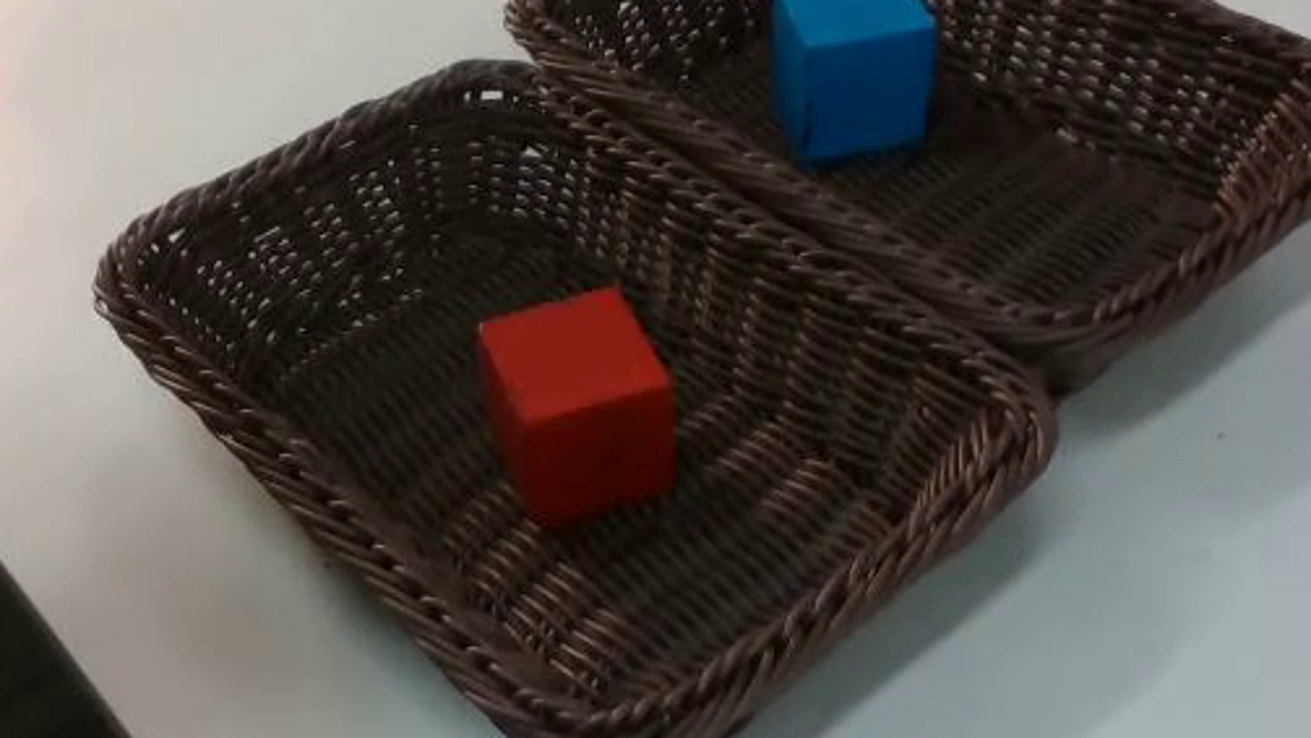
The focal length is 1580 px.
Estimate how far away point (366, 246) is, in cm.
60.1
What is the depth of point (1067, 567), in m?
0.50
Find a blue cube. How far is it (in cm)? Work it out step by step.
Location: (853, 58)
Opposite edges: (775, 68), (934, 59)
Size in the image = sqrt((934 - 775)**2 + (68 - 59)**2) = 159 px
True size ~ 6.0 cm
Depth = focal length * true size / size in the image = 1580 * 6.0 / 159 = 59.6 cm
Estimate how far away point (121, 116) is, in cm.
71.1
